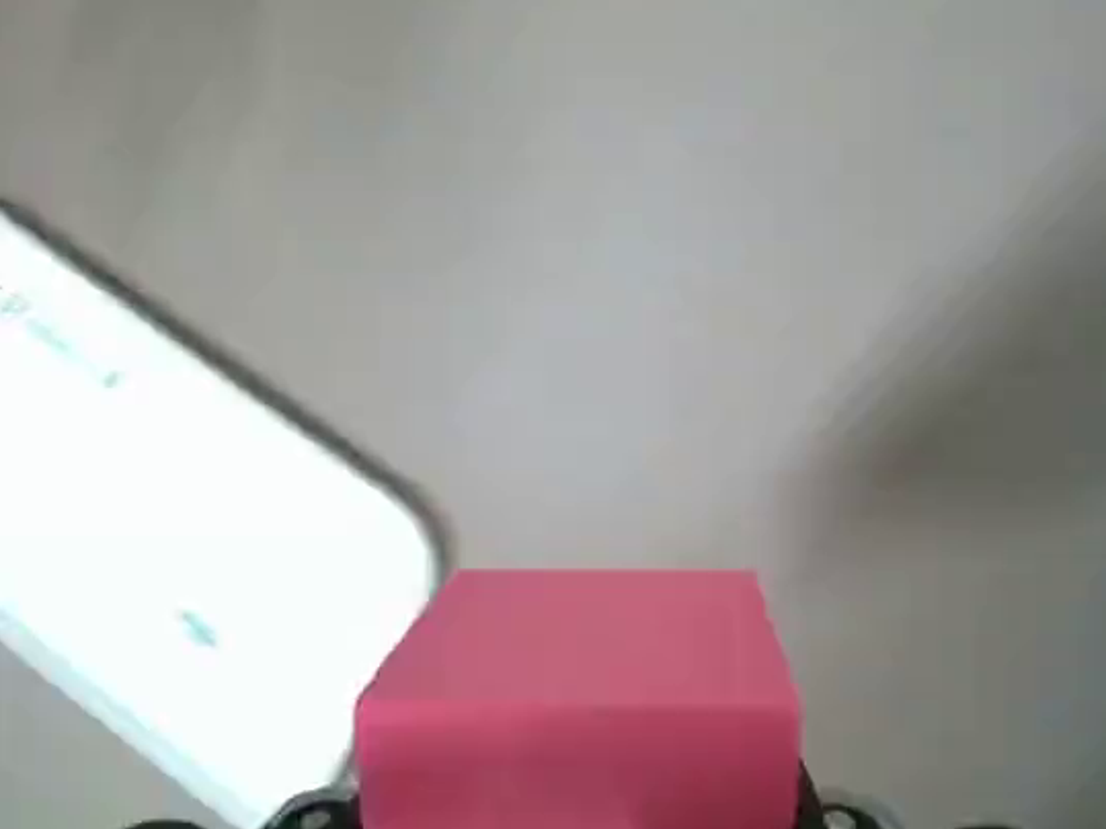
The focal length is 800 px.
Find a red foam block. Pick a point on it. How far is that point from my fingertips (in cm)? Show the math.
Where the fingertips would meet: at (603, 739), depth ≈ 15.6 cm
Red foam block: at (575, 737), depth ≈ 11.4 cm
Ahead = object depth − fingertip depth = 11.4 − 15.6 = -4.2 cm
Right of the fingertips ≈ -0.2 cm
Down from the fingertips ≈ -1.4 cm
Straight-line distance = √(ahead² + right² + down²) = √((-4.2)² + (-0.2)² + (-1.4)²) = 4.4 cm
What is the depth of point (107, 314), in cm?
36.5
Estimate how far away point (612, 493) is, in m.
0.316
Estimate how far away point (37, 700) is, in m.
0.458
